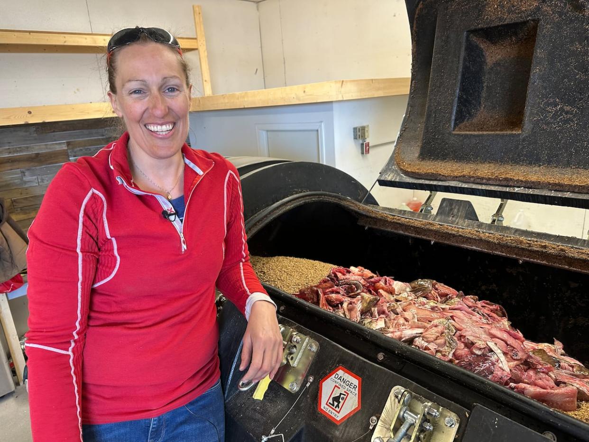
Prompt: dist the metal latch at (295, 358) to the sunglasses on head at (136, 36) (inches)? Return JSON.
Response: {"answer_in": 27.8}

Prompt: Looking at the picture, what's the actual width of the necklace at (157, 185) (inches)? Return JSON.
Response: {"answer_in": 4.1}

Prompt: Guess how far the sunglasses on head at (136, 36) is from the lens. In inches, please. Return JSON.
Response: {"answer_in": 39.0}

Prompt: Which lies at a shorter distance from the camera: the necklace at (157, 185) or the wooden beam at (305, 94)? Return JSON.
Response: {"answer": "necklace"}

